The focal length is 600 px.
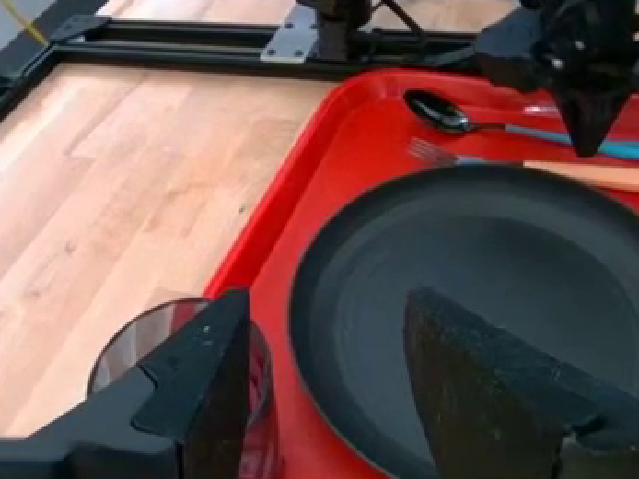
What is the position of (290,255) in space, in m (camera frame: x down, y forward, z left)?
(0.012, 0.470, 0.024)

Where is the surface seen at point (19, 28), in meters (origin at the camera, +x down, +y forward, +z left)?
(-0.990, 2.653, 1.412)

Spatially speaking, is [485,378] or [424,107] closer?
[485,378]

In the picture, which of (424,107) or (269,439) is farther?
(424,107)

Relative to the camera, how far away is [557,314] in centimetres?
39.7

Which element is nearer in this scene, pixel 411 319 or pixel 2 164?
pixel 411 319

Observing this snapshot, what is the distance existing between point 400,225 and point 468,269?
0.058 metres

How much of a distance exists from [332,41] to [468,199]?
9.44 inches

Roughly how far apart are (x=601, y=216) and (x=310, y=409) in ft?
0.773

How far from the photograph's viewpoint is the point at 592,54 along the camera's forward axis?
39.3 centimetres

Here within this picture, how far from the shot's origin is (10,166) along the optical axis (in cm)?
59.0

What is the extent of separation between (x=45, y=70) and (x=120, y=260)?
0.351 metres

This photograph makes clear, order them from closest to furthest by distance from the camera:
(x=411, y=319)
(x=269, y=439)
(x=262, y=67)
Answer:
1. (x=411, y=319)
2. (x=269, y=439)
3. (x=262, y=67)

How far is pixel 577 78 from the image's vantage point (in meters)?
0.418

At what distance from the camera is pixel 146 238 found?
1.646 ft

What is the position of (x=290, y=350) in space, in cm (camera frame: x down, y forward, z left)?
(6.9, 37.2, 1.9)

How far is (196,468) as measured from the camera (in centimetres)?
6.4

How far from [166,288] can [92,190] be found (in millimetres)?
155

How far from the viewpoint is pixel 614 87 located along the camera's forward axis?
40.3 cm

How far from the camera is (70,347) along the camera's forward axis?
0.436 metres

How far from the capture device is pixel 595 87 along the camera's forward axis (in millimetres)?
413

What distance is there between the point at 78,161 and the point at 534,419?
591 millimetres

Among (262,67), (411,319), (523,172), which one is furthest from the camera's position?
(262,67)
